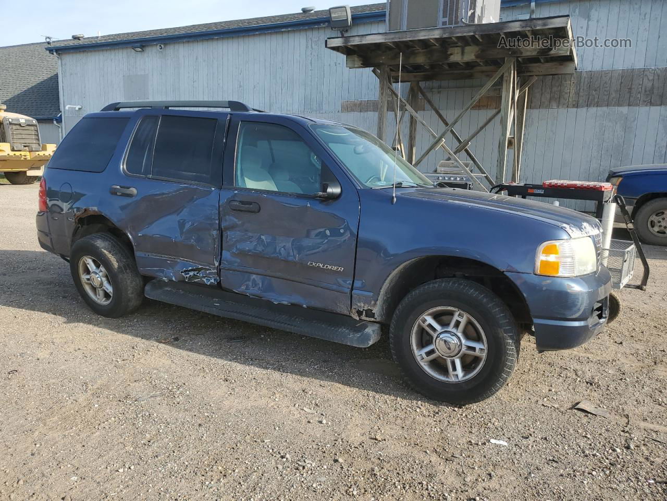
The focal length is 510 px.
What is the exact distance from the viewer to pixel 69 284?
5.93 m

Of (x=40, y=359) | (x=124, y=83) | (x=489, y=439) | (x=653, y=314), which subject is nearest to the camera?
(x=489, y=439)

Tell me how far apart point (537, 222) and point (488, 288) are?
0.53 metres

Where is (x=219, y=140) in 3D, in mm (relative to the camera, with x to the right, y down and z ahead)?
(-943, -909, 4203)

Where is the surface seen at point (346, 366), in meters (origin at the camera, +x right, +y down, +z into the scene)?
(0.10, 0.89, 3.91)

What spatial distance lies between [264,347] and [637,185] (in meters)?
7.94

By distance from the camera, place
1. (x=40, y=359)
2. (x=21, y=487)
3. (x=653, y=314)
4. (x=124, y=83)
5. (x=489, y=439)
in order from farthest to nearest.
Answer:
(x=124, y=83) → (x=653, y=314) → (x=40, y=359) → (x=489, y=439) → (x=21, y=487)

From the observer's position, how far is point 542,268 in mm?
3051

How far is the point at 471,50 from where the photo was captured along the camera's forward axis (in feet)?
30.1

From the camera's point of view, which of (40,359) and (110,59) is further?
(110,59)

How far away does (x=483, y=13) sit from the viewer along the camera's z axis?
9391 mm

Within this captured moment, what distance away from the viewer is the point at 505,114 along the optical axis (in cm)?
946

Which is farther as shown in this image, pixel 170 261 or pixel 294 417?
pixel 170 261

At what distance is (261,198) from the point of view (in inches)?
154

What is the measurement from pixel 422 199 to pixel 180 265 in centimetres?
215

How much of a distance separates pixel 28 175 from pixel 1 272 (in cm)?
1493

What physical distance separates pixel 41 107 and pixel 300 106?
15.4 m

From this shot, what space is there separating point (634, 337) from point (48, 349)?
16.5 feet

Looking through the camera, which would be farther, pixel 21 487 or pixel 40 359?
pixel 40 359

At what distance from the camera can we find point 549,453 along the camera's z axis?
281 centimetres

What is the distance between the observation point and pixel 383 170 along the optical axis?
13.4 feet

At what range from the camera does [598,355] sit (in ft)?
13.8

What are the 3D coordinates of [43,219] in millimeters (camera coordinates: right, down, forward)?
(-2939, -309, 5168)
